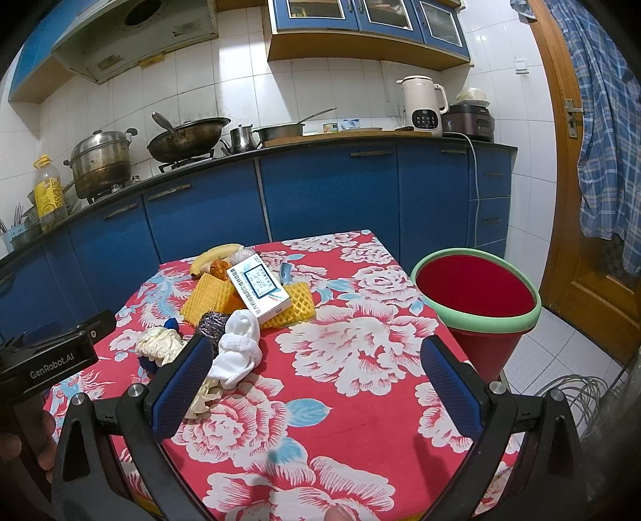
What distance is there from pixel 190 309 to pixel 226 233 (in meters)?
0.445

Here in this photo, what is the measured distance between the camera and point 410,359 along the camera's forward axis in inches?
8.77

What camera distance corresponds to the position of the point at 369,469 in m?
0.129

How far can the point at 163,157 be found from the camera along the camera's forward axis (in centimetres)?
72.7

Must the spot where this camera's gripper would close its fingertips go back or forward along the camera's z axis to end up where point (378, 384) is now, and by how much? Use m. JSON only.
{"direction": "forward", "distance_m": 0.073}

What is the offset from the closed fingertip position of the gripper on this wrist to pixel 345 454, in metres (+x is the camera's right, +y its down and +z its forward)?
(0.019, 0.105, 0.015)

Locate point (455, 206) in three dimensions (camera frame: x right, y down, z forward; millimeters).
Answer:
(576, -249, 906)

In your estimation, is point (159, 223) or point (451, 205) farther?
point (451, 205)

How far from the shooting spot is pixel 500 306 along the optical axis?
0.404 metres

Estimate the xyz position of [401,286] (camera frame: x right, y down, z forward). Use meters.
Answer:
(0.122, 0.031, 0.350)

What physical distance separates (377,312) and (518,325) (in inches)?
7.76

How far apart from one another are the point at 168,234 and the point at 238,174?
0.957 ft

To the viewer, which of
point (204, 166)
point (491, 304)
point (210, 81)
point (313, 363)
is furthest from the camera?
point (210, 81)

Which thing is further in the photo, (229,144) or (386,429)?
(229,144)

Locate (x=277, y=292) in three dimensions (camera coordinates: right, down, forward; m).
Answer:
(-0.049, 0.032, 0.293)

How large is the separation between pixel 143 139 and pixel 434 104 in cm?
139.7

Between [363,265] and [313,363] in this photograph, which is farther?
[363,265]

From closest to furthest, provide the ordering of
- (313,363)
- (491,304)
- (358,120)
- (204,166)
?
1. (313,363)
2. (491,304)
3. (204,166)
4. (358,120)

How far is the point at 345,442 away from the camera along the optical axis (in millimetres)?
154

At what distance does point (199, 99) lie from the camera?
2.983 ft

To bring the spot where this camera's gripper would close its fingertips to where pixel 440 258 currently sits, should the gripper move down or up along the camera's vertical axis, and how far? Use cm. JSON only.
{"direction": "up", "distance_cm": 5.0}

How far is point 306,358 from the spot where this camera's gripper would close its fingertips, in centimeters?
13.3

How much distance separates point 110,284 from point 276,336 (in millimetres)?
797

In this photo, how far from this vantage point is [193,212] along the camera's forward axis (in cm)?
66.9

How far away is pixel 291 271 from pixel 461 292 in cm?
35.9

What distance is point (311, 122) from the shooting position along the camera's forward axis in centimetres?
109.7

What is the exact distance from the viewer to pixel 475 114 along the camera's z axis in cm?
88.3
